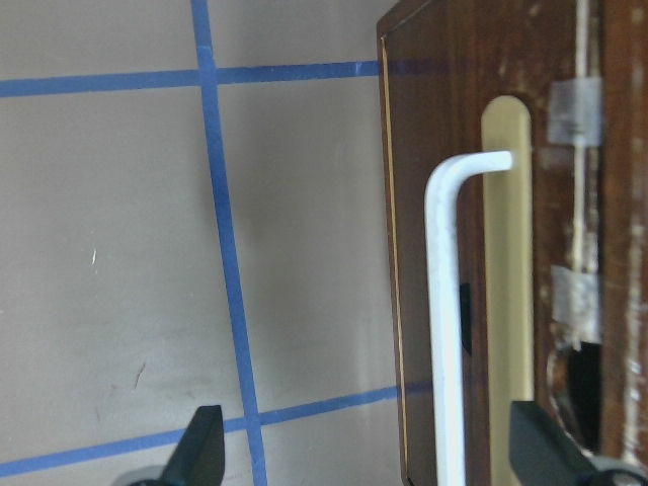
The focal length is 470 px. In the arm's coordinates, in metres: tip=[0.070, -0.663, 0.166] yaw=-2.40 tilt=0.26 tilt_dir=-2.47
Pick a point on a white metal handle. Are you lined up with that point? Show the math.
White metal handle: at (453, 171)
Going straight down, the gripper lands at: (280, 294)
Offset right in the picture ≈ 0.043 m
Offset up in the picture ≈ 0.081 m
Picture right, in the arm's axes = (cos(yaw), sin(yaw)) = (cos(-2.40), sin(-2.40)) = (-0.737, -0.675)
Picture up, in the arm's axes = (-sin(yaw), cos(yaw)) = (0.675, -0.737)
Move = offset right · picture right + offset up · picture up = 0.043 · (-0.737, -0.675) + 0.081 · (0.675, -0.737) = (0.023, -0.089) m
New position = tip + move = (0.070, -0.663) + (0.023, -0.089) = (0.093, -0.752) m
Length of the move = √(0.023² + (-0.089)²) = 0.092 m
Lined up (within 0.02 m)? 0.092 ≥ 0.02, so no
